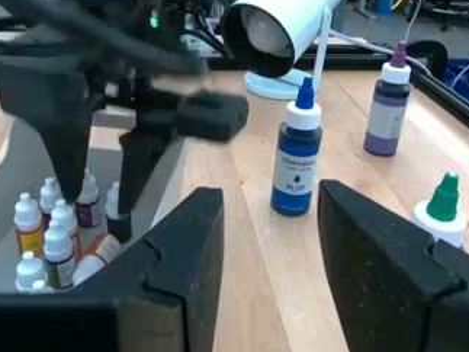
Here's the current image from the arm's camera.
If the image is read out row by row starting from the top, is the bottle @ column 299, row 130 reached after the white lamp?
yes
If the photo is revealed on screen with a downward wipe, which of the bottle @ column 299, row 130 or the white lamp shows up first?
the white lamp
